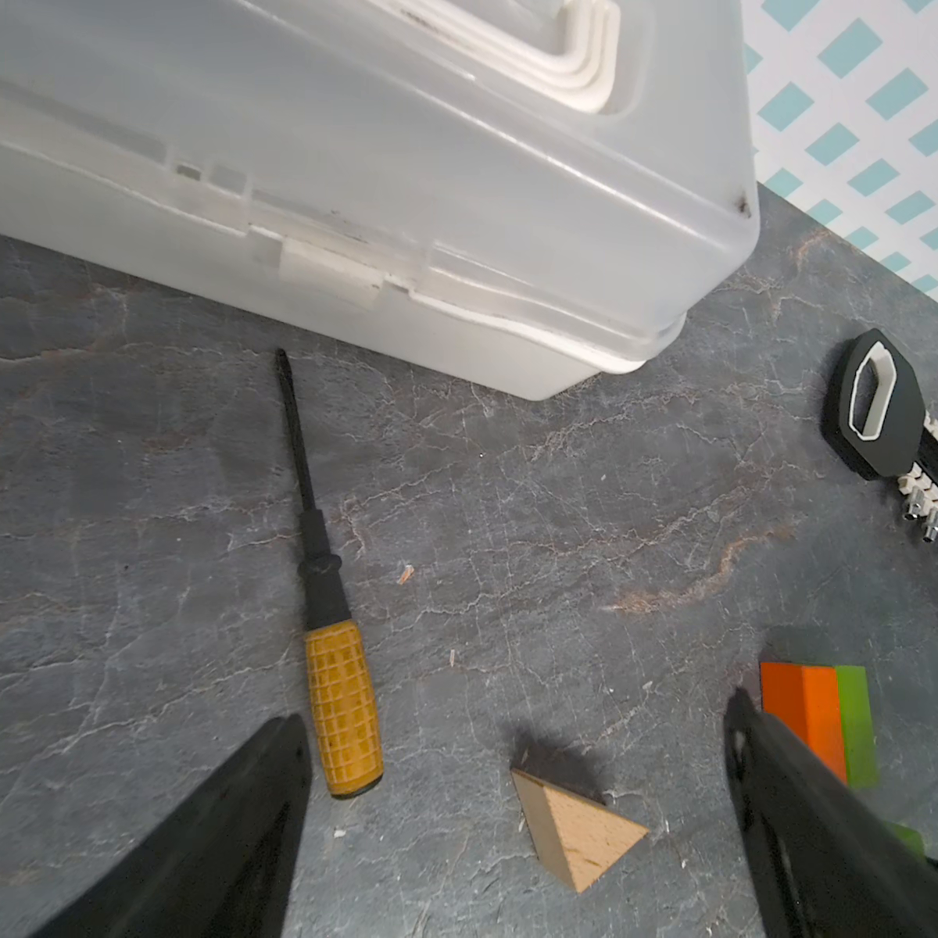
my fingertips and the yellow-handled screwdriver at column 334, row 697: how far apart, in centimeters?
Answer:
11.3 centimeters.
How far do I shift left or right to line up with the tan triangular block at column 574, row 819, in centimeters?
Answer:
2.5 centimeters right.
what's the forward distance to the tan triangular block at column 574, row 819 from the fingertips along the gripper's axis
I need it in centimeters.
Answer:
6.3 centimeters.
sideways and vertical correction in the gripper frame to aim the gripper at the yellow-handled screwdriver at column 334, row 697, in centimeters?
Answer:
6.2 centimeters left, 6.6 centimeters down.
